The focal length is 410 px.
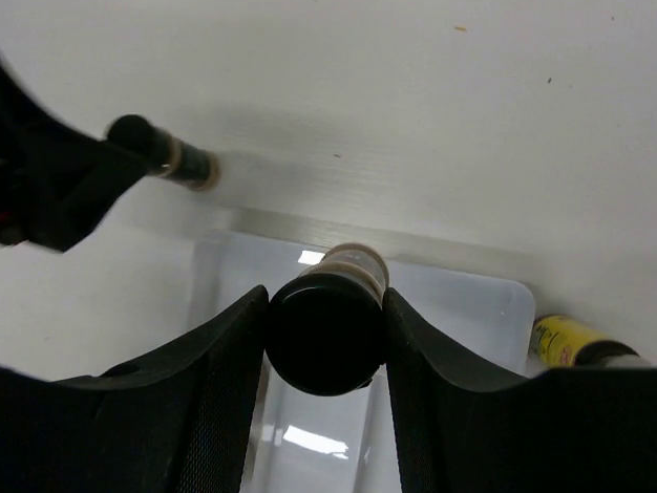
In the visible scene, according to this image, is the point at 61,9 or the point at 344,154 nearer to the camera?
the point at 344,154

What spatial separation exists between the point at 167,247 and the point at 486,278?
29.3cm

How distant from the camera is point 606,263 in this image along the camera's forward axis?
1.024 feet

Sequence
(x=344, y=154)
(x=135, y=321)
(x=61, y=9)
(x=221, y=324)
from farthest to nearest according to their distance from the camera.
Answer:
(x=61, y=9)
(x=135, y=321)
(x=344, y=154)
(x=221, y=324)

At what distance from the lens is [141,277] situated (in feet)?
1.330

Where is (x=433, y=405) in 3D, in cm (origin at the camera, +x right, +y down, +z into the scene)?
(1.7, 2.5, 6.5)

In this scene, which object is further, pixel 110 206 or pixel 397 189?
pixel 397 189

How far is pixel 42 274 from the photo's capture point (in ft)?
1.418

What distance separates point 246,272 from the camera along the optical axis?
379 millimetres

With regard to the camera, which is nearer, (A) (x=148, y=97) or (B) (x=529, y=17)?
(B) (x=529, y=17)

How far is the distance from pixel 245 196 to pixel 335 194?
0.086 metres

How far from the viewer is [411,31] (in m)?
0.355

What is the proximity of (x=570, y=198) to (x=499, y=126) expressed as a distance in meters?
0.082

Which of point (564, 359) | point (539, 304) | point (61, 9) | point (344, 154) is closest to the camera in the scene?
point (564, 359)

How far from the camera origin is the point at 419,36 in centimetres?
35.3

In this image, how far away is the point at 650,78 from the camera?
310 millimetres

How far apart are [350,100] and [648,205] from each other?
255 mm

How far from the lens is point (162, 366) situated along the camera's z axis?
7.8 centimetres

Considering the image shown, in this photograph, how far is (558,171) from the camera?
32.3cm

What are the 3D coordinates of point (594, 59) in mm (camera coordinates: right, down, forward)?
(214, -151, 320)

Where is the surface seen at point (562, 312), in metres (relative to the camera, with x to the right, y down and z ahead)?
(0.184, 0.052, 0.318)

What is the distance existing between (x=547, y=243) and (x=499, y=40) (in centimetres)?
17.5

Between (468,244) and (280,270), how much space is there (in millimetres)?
163
